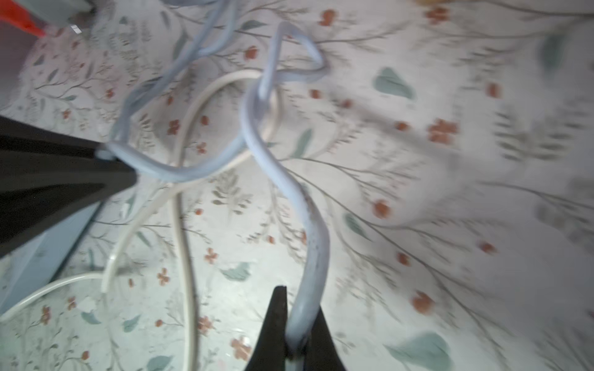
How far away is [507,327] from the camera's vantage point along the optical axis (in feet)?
0.367

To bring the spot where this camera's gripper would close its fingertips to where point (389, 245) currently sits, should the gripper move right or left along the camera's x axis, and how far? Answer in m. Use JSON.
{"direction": "right", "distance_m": 0.062}

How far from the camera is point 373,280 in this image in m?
0.136

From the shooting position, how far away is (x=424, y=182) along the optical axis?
135 millimetres

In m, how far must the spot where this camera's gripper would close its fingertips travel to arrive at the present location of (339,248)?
0.059

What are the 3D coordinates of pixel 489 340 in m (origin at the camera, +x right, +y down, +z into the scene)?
(0.107, 0.081, 0.113)

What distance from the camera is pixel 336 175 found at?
0.506 ft

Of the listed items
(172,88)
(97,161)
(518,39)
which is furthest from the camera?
(172,88)

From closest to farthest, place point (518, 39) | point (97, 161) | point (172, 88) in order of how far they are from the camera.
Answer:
point (97, 161)
point (518, 39)
point (172, 88)

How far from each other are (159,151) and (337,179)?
0.187 meters

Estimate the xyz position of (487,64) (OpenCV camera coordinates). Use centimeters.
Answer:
(12.5, -7.1, 13.5)

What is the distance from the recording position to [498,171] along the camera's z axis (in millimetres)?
124

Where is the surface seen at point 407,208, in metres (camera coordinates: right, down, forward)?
(0.074, 0.016, 0.136)

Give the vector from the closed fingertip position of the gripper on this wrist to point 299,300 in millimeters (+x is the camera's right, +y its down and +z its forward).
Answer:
(1, -11, -20)

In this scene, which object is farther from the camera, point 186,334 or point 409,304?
point 186,334

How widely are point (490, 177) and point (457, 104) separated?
48 mm

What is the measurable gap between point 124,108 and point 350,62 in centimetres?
25.7

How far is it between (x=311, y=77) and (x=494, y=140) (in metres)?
0.132

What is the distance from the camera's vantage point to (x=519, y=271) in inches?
4.48

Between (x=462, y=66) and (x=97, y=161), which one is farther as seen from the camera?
(x=462, y=66)

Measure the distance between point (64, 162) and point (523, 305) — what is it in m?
0.242

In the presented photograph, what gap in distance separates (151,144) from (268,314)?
222 mm

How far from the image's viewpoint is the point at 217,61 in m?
0.212

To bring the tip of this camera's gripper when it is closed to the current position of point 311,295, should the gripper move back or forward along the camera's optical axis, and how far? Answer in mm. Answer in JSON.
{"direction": "back", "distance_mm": 20}

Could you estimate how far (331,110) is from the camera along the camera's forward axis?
164mm

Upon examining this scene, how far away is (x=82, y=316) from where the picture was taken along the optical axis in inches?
8.46

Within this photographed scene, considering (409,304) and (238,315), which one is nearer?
(409,304)
